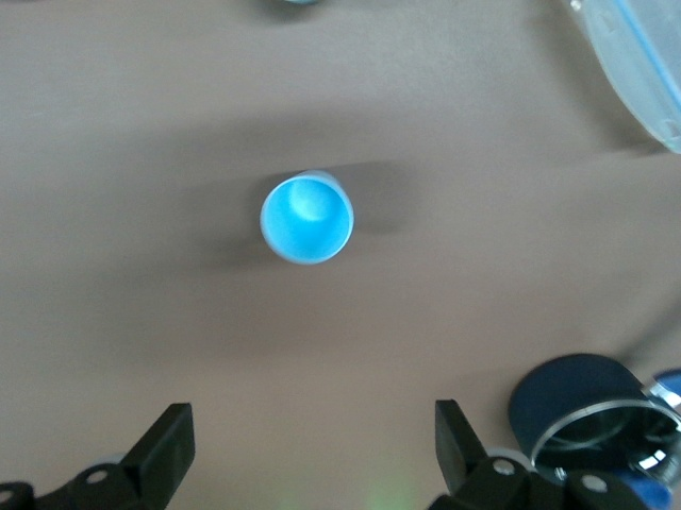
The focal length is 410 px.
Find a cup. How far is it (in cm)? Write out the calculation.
Pixel: (305, 215)
Opposite edges: (265, 240), (348, 199)
Span in pixels = sqrt((348 - 265)^2 + (240 - 199)^2) = 93 px
Actual span ≈ 9.1 cm
Depth = focal length * actual span / span in pixels = 410 * 9.1 / 93 = 40.1 cm
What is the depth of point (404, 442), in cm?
55.2
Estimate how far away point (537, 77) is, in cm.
37.6
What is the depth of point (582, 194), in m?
0.417
